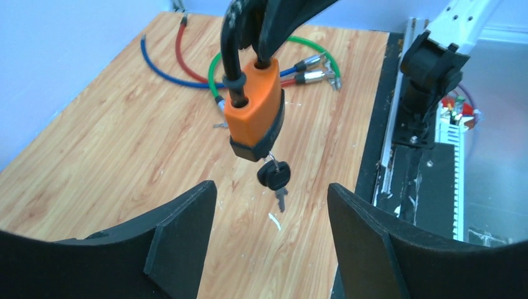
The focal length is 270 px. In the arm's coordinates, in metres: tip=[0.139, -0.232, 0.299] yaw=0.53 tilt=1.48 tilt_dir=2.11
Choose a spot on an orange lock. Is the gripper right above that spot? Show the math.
Orange lock: at (255, 121)
Where the gripper would land: (296, 279)
Error right in the image ≈ -0.001 m
Error up in the image ≈ 0.019 m
Image right, in the arm's axes = (cos(yaw), sin(yaw)) = (cos(0.53), sin(0.53)) = (0.863, 0.506)
Image up, in the arm's axes = (-sin(yaw), cos(yaw)) = (-0.506, 0.863)
Move = error right × image right + error up × image up = -0.001 × (0.863, 0.506) + 0.019 × (-0.506, 0.863) = (-0.010, 0.016) m
Goal = tip + move = (0.139, -0.232) + (-0.010, 0.016) = (0.129, -0.216) m
Distance to move = √((-0.010)² + 0.016²) = 0.019 m
Lined up (within 0.02 m)? 0.019 < 0.02, so yes
